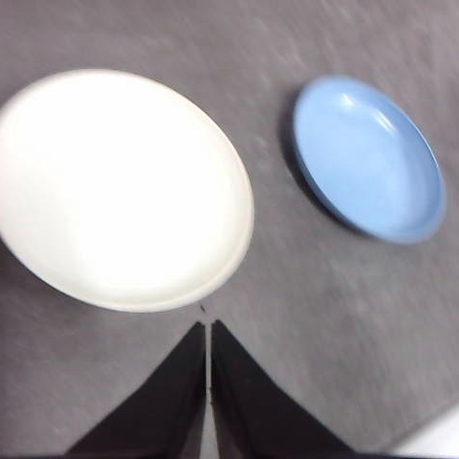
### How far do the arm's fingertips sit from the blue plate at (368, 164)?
Approx. 42.5 cm.

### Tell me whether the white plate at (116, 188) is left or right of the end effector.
Left.

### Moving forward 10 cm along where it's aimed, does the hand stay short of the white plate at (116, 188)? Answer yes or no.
Yes.

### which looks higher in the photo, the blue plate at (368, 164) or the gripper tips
The blue plate at (368, 164).

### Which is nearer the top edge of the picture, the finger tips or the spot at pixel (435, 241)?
The spot at pixel (435, 241).

